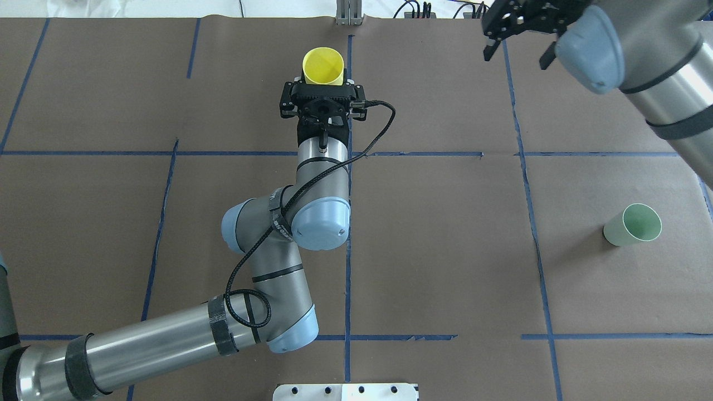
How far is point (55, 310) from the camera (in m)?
0.765
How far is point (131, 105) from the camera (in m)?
0.936
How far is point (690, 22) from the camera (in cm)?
34.7
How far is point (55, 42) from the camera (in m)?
0.999
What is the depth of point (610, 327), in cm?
76.5
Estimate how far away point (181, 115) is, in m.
0.931
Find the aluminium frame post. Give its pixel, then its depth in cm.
(349, 13), 99.3 cm
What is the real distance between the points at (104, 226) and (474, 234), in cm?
78.6
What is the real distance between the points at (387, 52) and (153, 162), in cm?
62.9
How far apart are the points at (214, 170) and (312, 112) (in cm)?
44.8
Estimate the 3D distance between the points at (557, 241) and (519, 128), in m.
0.280
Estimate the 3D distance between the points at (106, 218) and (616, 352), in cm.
107.3
